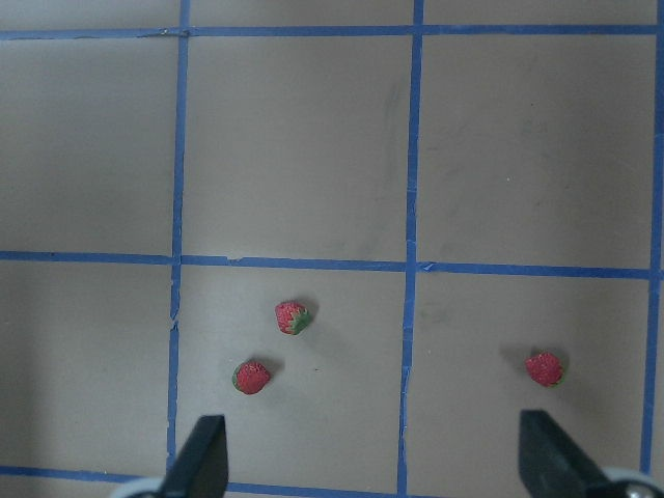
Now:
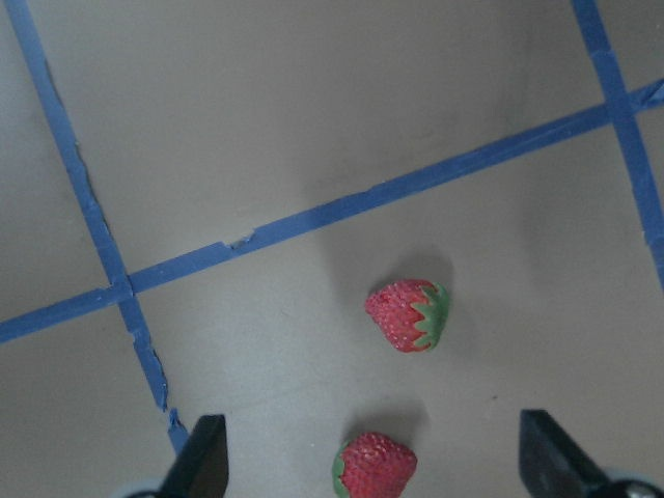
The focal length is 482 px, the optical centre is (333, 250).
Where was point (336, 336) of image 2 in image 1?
[259, 316]
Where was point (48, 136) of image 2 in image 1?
[171, 184]
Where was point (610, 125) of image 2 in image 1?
[404, 272]
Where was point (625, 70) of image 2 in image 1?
[418, 252]
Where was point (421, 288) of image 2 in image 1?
[298, 308]
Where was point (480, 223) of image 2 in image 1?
[337, 292]
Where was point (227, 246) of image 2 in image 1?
[228, 260]
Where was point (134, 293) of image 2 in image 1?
[180, 263]
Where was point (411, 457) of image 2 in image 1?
[268, 377]
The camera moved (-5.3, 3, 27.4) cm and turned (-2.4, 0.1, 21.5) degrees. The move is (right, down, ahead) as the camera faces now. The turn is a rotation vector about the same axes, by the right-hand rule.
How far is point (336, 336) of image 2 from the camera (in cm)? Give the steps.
Match in image 1: (259, 316)
Lens distortion: small
With the camera's turn undone = (259, 316) rotated by (2.4, -0.1, -21.5) degrees = (284, 319)
Disparity in x = 284 - 336 = -52 px
Pixels from centre = 284 - 333 = -49 px
Depth = (focal length × move right - pixels from centre × move ahead) / disparity = (482 × (-5.3) - (-49) × 27.4) / (-52) = (-2554.6 - (-1342.6)) / (-52) = -1212 / (-52) = 23.3 cm
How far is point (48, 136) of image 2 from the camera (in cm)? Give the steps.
Match in image 1: (171, 184)
Lens distortion: small
With the camera's turn undone = (171, 184) rotated by (2.4, -0.1, -21.5) degrees = (153, 228)
Disparity in x = 153 - 48 = 105 px
Pixels from centre = 153 - 333 = -180 px
Depth = (focal length × move right - pixels from centre × move ahead) / disparity = (482 × (-5.3) - (-180) × 27.4) / 105 = (-2554.6 - (-4932)) / 105 = 2377.4 / 105 = 22.6 cm
